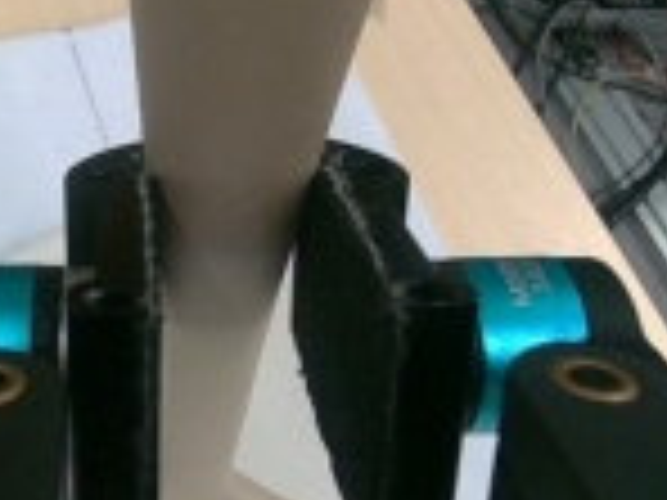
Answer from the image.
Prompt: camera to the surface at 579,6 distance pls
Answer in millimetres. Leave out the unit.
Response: 1415

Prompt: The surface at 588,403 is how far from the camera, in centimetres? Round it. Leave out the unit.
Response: 7

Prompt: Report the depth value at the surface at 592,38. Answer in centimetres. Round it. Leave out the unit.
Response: 141

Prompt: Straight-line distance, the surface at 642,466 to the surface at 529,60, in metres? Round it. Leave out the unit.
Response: 1.37

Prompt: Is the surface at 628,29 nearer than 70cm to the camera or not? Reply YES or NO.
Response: NO.

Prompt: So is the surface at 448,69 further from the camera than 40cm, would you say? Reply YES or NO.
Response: YES.

